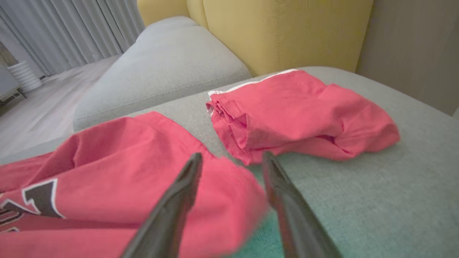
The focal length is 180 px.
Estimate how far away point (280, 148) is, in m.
0.157
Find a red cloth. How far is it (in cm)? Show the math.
Position in the image: (284, 114)
Opposite edges: (211, 119), (385, 112)
Span in pixels = √((385 - 211)² + (119 - 112)²) = 174 px
True span ≈ 18.5 cm
Depth = focal length × true span / span in pixels = 180 × 18.5 / 174 = 19.1 cm
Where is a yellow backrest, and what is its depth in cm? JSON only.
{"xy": [282, 34], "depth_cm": 45.0}
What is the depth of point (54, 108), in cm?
158.7
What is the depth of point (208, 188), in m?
0.155
